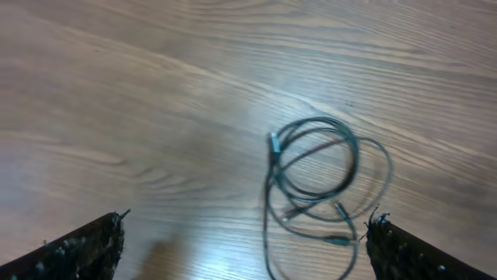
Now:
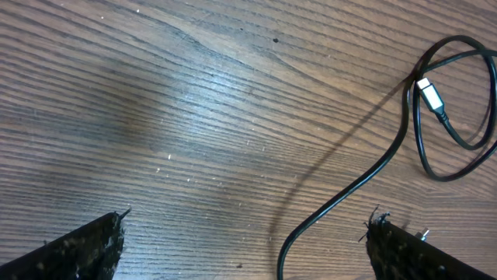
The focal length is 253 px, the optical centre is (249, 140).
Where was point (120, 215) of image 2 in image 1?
on the gripper
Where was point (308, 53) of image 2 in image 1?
[367, 110]
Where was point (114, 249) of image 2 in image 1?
on the gripper
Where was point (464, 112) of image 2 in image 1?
[484, 145]
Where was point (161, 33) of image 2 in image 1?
[298, 104]
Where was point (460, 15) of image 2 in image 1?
[477, 84]
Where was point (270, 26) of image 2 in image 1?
[347, 98]
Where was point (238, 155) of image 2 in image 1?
[327, 158]
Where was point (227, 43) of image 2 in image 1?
[326, 107]
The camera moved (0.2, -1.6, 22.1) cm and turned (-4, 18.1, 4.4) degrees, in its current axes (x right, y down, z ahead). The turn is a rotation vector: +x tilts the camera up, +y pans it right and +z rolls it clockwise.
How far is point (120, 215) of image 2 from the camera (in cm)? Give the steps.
Match in image 1: it moves with the camera, so can't triangulate
Depth ≈ 15.5 cm
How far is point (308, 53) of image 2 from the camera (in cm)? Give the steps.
Match in image 1: (367, 110)
Lens distortion: small
With the camera's turn undone = (367, 110) rotated by (4, -18.1, -4.4) degrees = (277, 90)
Parallax in y = 90 - 53 = 37 px
Pixels from centre = 90 - 140 = -50 px
Depth = (focal length × move down - pixels from centre × move ahead) / parallax = (253 × (-1.6) - (-50) × 22.1) / 37 = (-404.8 - (-1105)) / 37 = 700.2 / 37 = 18.9 cm
